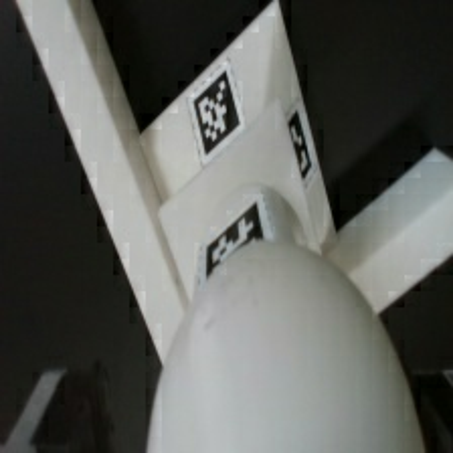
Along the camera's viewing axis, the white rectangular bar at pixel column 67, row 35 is 14.4 cm out.
